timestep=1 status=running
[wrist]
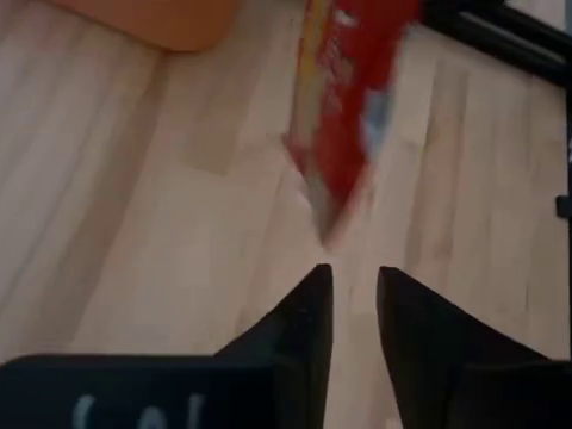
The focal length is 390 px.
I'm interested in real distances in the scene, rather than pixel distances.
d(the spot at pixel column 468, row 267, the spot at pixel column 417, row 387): 34 cm.
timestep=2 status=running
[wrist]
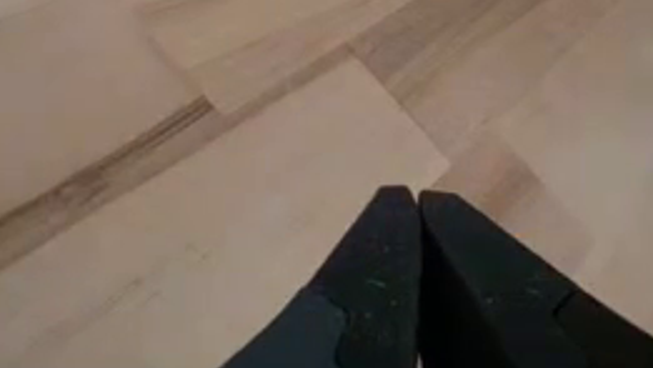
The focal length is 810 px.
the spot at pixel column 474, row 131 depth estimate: 24 cm.
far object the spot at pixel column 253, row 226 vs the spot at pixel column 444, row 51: The spot at pixel column 444, row 51.
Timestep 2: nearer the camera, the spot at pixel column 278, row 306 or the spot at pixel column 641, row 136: The spot at pixel column 278, row 306.
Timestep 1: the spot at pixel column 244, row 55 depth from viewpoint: 39 cm.
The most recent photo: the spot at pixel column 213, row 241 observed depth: 18 cm.
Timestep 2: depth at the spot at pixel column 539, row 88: 26 cm.
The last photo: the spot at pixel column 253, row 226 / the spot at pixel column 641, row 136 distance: 16 cm.
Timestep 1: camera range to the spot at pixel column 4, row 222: 30 cm.
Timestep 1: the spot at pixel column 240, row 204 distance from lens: 34 cm.
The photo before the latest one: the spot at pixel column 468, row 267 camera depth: 37 cm.
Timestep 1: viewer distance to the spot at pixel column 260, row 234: 34 cm.
